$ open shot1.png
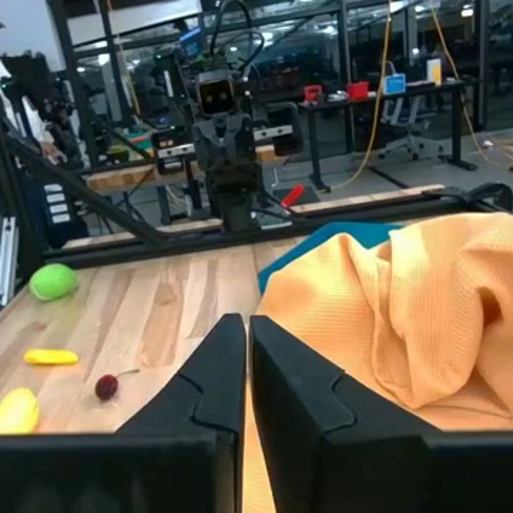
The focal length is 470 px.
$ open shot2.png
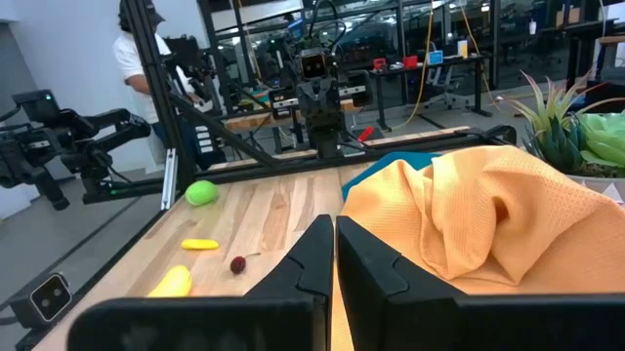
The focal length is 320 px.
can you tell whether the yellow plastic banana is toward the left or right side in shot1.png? left
